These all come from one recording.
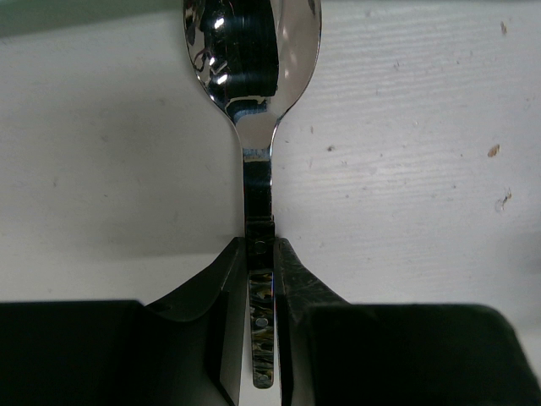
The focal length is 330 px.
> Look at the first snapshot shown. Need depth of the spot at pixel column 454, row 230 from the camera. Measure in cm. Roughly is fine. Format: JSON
{"value_cm": 16}
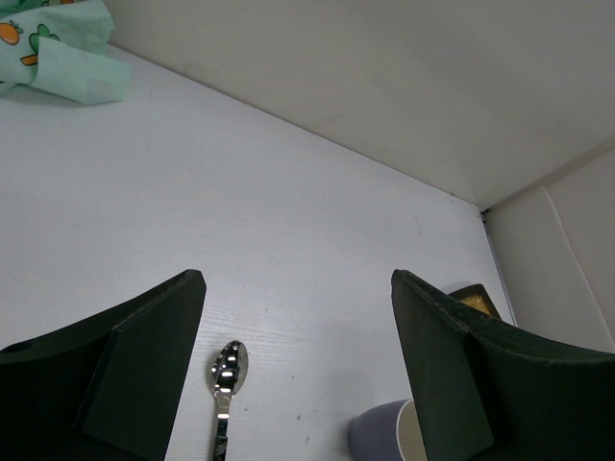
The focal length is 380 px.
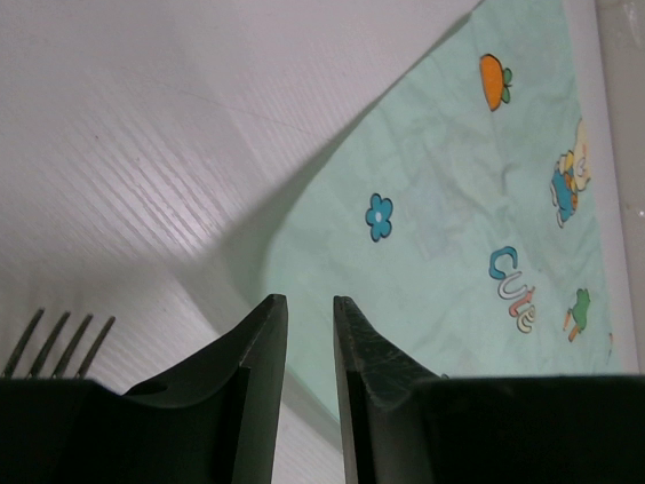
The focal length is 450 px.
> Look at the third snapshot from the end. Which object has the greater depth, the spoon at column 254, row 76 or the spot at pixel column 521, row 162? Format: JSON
{"value": "spot at pixel column 521, row 162"}
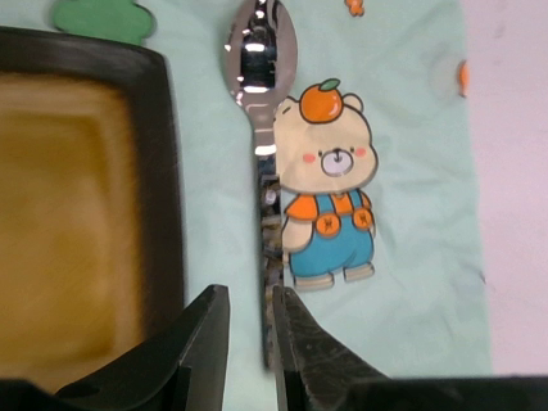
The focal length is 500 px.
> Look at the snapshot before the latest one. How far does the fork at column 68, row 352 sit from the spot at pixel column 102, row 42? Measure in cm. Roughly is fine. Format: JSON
{"value_cm": 10}
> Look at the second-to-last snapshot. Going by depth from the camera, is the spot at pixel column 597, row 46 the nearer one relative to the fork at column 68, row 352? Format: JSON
{"value": false}
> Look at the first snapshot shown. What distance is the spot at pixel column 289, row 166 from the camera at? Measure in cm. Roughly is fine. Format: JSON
{"value_cm": 14}
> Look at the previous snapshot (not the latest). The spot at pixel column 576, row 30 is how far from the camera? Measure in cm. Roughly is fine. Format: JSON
{"value_cm": 38}
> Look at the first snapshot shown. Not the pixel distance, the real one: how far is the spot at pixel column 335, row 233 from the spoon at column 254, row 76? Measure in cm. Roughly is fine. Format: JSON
{"value_cm": 8}
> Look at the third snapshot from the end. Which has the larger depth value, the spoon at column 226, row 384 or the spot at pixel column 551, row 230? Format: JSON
{"value": "spot at pixel column 551, row 230"}
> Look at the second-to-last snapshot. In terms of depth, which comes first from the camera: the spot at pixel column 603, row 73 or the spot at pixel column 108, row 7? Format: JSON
{"value": "spot at pixel column 108, row 7"}
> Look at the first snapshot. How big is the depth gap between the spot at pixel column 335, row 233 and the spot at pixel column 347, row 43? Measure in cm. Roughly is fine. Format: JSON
{"value_cm": 4}
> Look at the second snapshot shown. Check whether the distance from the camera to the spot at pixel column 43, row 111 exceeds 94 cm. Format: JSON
{"value": false}
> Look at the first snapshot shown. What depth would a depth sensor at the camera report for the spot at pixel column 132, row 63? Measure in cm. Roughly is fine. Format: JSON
{"value_cm": 11}
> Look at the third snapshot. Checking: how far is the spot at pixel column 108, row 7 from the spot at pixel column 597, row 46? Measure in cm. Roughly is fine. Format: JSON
{"value_cm": 43}
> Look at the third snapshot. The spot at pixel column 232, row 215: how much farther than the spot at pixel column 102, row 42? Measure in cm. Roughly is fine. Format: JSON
{"value_cm": 4}
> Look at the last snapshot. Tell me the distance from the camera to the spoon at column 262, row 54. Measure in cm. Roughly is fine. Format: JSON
{"value_cm": 28}
